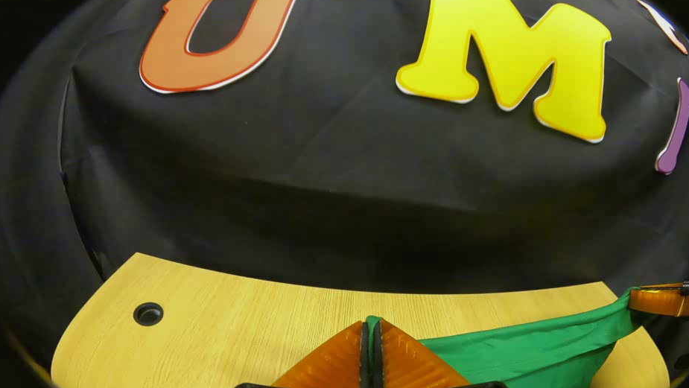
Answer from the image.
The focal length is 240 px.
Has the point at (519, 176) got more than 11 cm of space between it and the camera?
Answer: Yes.
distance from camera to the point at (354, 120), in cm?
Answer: 24.8 cm.
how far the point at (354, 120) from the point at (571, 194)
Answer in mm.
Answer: 379 mm.
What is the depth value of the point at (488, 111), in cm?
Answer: 22.5 cm.
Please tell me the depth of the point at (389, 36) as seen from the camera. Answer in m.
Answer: 0.194 m.
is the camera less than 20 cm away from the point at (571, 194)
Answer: No.
